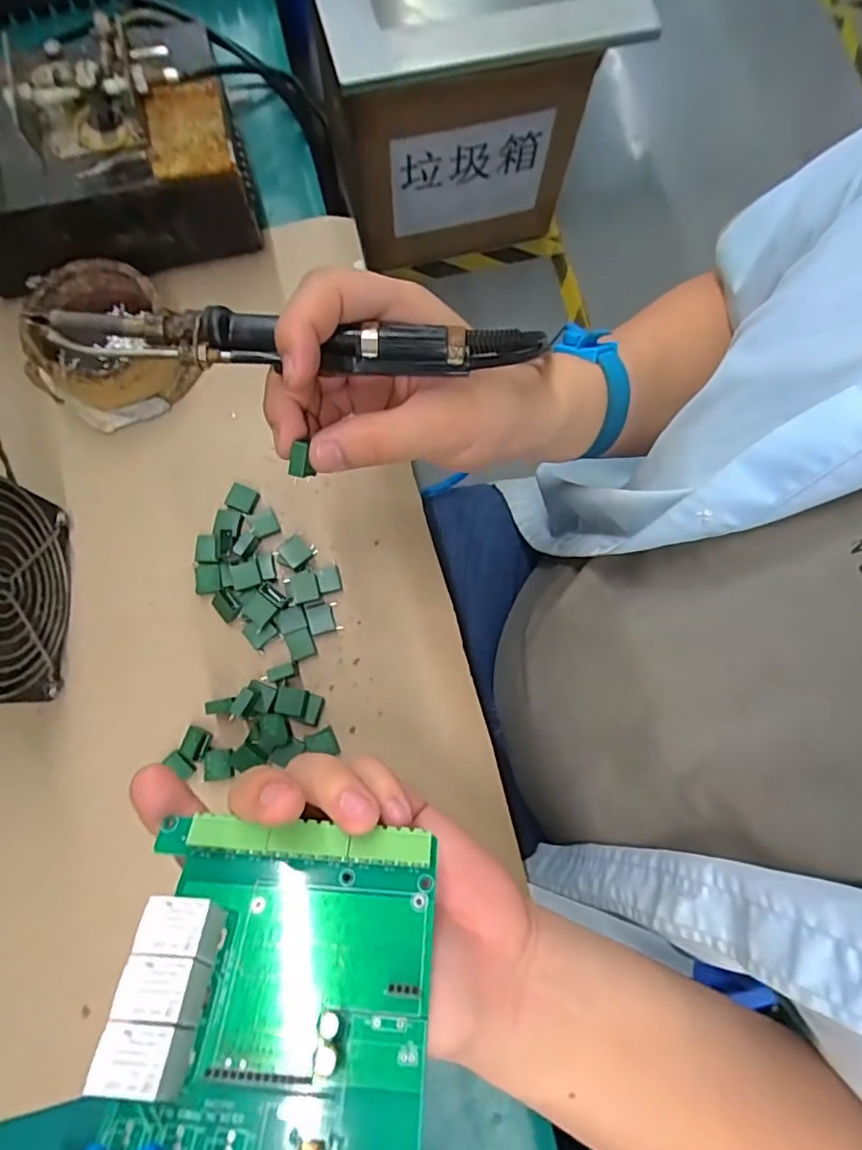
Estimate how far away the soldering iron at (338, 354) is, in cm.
25.1
